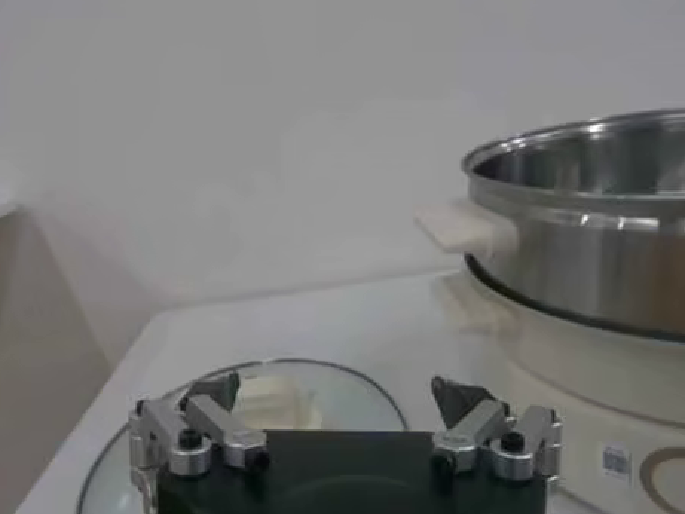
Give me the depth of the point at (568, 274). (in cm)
27.7 cm
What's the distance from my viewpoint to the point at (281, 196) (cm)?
69.6 cm
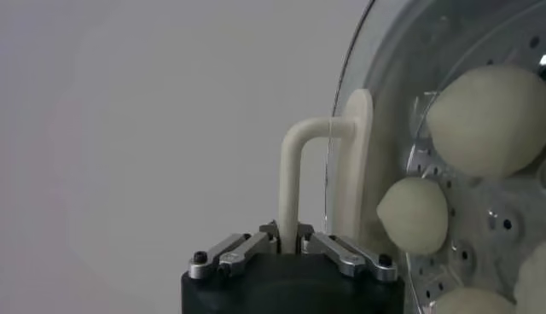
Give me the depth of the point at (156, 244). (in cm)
57.0 cm
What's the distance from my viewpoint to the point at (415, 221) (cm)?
26.7 cm
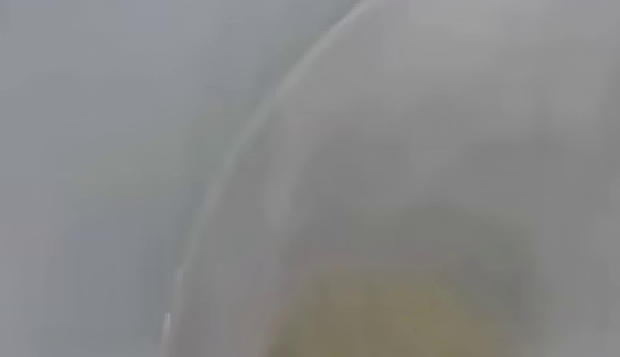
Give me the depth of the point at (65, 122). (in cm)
25.2 cm
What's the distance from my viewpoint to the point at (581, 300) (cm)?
22.5 cm
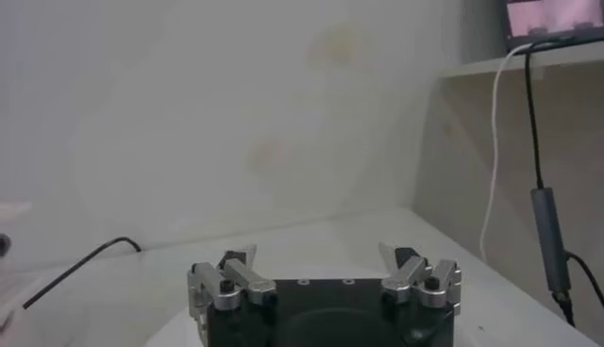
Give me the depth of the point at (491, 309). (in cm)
33.6 cm
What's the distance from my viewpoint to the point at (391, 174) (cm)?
65.5 cm
